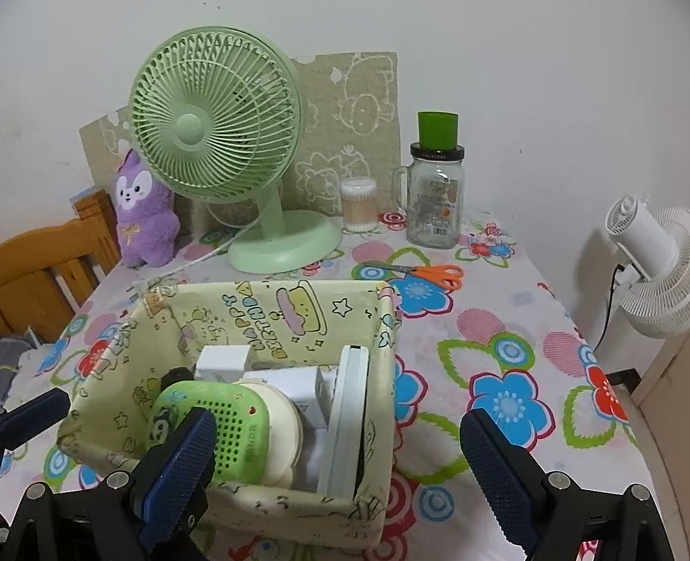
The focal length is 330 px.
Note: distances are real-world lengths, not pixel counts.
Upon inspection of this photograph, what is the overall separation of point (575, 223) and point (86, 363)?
898 mm

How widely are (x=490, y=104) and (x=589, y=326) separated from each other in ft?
2.228

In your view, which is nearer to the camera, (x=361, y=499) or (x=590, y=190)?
(x=361, y=499)

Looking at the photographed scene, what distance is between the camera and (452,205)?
404mm

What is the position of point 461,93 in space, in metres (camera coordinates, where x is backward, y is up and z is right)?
(-0.452, 0.314, 0.191)

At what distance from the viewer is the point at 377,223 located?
1.670 feet

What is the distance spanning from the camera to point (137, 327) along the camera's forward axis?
0.214m

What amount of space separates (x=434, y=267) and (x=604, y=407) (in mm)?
263

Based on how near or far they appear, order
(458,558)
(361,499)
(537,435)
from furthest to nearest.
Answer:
1. (537,435)
2. (458,558)
3. (361,499)

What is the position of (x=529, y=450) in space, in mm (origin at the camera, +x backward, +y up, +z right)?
(-194, -124, 143)

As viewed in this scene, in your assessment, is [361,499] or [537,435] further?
[537,435]

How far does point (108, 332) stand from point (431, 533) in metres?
0.441

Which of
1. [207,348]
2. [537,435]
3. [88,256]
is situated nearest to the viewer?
[537,435]

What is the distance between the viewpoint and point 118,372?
18.5 cm

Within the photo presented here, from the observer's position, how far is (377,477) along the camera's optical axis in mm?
111

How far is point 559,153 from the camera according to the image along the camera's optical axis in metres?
0.493

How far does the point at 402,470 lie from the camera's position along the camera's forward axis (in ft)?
0.648

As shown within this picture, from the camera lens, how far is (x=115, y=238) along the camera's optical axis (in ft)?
1.759

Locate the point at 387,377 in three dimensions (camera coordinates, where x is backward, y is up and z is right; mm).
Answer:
(-154, -47, 21)

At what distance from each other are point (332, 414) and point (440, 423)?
0.309 feet

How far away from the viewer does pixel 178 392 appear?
190 millimetres

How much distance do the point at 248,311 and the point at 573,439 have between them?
0.285 metres

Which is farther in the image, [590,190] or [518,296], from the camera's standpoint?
[590,190]
